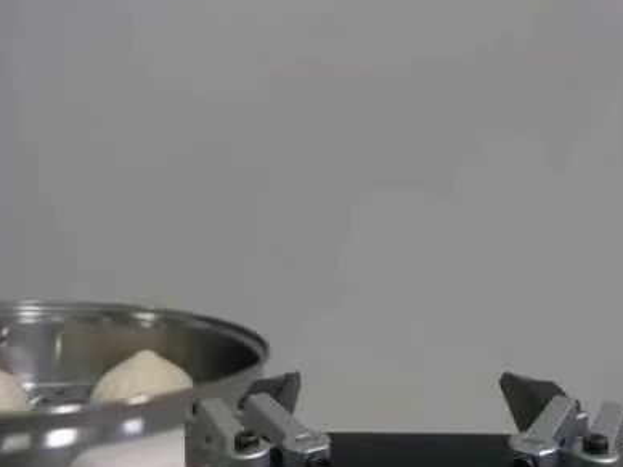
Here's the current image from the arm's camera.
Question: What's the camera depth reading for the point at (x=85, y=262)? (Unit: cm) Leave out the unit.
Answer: 80.9

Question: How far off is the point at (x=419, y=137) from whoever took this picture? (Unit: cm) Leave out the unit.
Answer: 56.3

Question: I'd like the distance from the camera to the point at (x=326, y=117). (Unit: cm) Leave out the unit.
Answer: 62.2

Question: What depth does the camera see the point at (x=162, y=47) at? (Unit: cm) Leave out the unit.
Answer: 76.0

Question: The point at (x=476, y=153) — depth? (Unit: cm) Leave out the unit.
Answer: 53.0

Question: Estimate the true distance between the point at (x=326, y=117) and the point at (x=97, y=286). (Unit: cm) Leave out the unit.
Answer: 42.4

